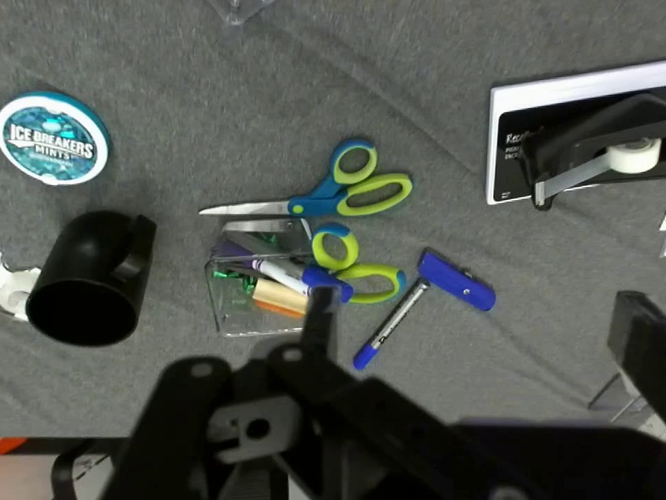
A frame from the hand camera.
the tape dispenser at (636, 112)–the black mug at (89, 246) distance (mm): 485
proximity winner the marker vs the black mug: black mug
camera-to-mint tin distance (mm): 416
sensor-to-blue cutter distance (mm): 597
